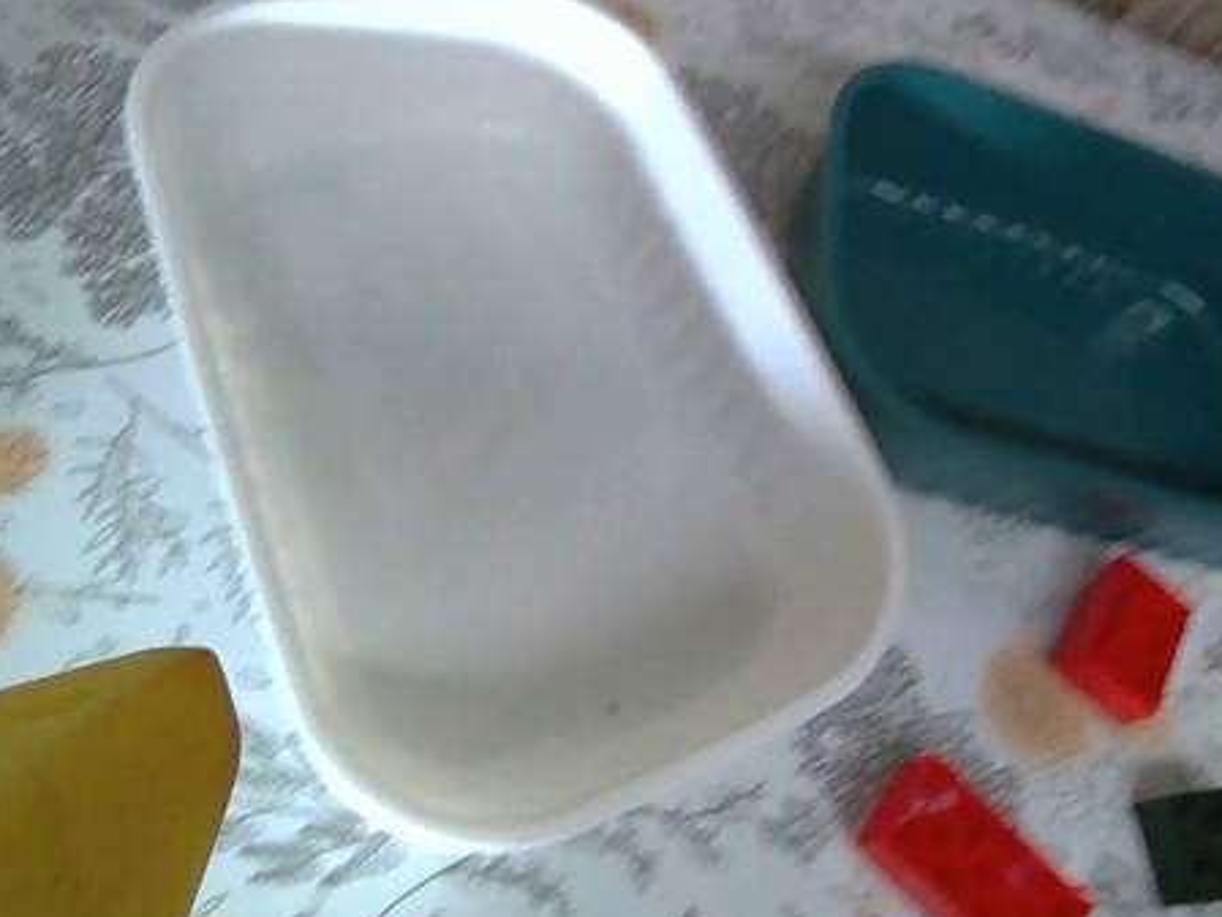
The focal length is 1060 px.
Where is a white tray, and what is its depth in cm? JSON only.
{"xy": [485, 409], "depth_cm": 33.5}
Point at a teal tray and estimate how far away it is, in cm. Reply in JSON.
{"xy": [1084, 327], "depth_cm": 46.1}
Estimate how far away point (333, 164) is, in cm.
35.6
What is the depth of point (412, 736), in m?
0.281
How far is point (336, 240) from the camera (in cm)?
34.5
